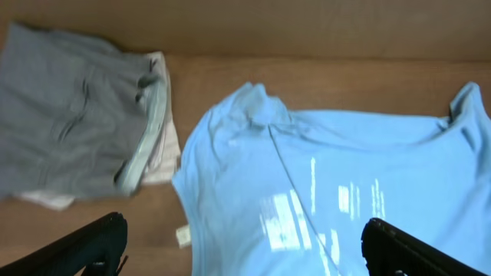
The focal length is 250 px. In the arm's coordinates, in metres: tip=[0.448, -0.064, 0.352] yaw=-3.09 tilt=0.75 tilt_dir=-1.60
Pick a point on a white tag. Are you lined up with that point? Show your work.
White tag: pixel (182, 232)
Going straight down, the gripper lands at: (230, 216)
Error right in the picture ≈ -0.081 m
Error up in the picture ≈ -0.027 m
Picture right, in the arm's axes = (cos(yaw), sin(yaw)) = (cos(-3.09), sin(-3.09)) = (-0.999, -0.052)
Picture up, in the arm's axes = (-sin(yaw), cos(yaw)) = (0.052, -0.999)
Move = error right · picture right + error up · picture up = -0.081 · (-0.999, -0.052) + (-0.027) · (0.052, -0.999) = (0.080, 0.031) m
Target = tip + move = (0.448, -0.064) + (0.080, 0.031) = (0.528, -0.033) m
Distance to move = √(0.080² + 0.031²) = 0.086 m
Lined up (within 0.02 m)? 0.086 ≥ 0.02, so no
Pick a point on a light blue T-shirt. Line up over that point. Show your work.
Light blue T-shirt: pixel (288, 175)
Going straight down, the gripper lands at: (230, 216)
Error right in the picture ≈ 0.107 m
Error up in the picture ≈ 0.074 m
Picture right, in the arm's axes = (cos(yaw), sin(yaw)) = (cos(-3.09), sin(-3.09)) = (-0.999, -0.052)
Picture up, in the arm's axes = (-sin(yaw), cos(yaw)) = (0.052, -0.999)
Move = error right · picture right + error up · picture up = 0.107 · (-0.999, -0.052) + 0.074 · (0.052, -0.999) = (-0.103, -0.079) m
Target = tip + move = (0.448, -0.064) + (-0.103, -0.079) = (0.345, -0.143) m
Distance to move = √((-0.103)² + (-0.079)²) = 0.130 m
Lined up before moving (within 0.02 m)? 0.130 ≥ 0.02, so no
